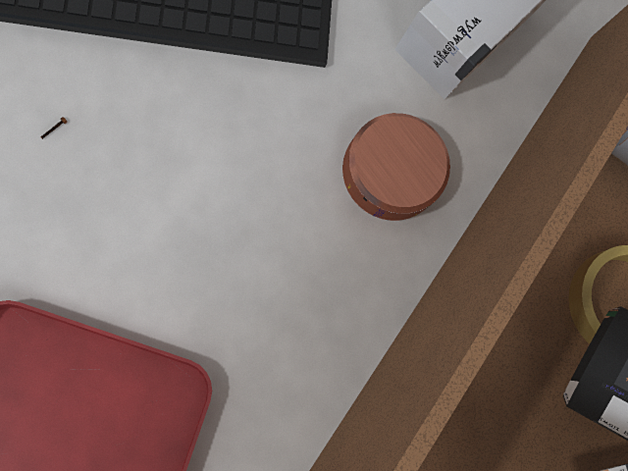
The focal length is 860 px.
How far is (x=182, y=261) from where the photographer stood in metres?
0.684

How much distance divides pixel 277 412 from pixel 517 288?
0.255m

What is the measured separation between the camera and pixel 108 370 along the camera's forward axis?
25.77 inches

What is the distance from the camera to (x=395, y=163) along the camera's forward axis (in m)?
0.696

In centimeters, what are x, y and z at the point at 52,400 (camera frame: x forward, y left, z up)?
(64.3, 19.5, -12.4)

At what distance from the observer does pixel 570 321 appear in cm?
72.8

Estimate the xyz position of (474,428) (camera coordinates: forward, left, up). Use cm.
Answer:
(69.5, -12.9, -15.6)

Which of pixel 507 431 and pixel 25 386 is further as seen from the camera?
pixel 507 431

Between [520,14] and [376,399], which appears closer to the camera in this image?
[376,399]

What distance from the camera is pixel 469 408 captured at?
697 mm

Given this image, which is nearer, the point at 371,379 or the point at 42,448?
the point at 42,448

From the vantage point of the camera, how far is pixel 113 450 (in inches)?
25.33

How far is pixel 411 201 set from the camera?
2.267ft

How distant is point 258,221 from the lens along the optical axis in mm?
702

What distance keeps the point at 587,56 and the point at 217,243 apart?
0.357 meters

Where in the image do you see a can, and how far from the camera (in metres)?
(395, 167), 0.695 metres

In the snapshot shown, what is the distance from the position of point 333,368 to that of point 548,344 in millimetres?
184

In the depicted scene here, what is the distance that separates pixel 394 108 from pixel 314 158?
3.38 inches
